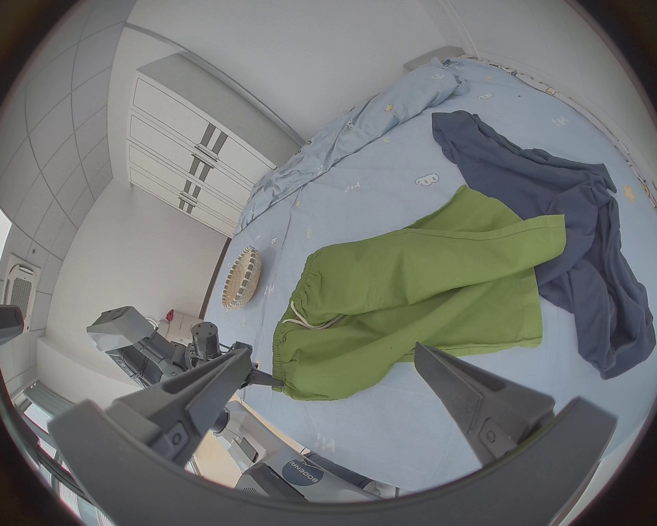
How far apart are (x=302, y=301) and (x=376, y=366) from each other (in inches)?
8.77

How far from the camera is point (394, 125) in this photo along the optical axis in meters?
0.511

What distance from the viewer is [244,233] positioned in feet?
3.807

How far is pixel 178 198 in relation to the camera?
1.671 m

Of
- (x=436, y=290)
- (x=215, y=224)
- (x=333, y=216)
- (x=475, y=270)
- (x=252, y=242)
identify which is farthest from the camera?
(x=215, y=224)

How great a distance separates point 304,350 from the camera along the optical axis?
0.324 metres

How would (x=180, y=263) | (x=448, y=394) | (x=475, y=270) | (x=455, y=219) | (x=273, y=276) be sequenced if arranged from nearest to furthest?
(x=448, y=394) → (x=475, y=270) → (x=455, y=219) → (x=273, y=276) → (x=180, y=263)

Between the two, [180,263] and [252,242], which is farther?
[180,263]

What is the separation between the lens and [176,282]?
2.587 metres

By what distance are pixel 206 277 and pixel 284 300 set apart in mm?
3401

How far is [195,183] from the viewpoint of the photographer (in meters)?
1.483

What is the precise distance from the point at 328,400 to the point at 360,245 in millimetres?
299

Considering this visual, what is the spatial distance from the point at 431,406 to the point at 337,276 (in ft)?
0.881

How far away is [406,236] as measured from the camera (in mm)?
276

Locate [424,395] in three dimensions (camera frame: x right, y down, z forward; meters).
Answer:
(0.135, 0.183, 0.192)

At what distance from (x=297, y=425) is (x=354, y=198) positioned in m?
0.578

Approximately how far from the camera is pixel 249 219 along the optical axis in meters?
1.151

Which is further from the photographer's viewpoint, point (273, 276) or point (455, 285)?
point (273, 276)

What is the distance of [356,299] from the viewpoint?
0.281 metres

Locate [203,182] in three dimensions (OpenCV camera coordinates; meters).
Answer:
(-1.265, -0.816, 1.476)

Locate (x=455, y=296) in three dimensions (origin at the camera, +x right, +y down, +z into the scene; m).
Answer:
(0.173, 0.044, 0.205)

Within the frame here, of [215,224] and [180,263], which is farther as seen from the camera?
[180,263]

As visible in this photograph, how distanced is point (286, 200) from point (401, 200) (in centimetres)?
63.7
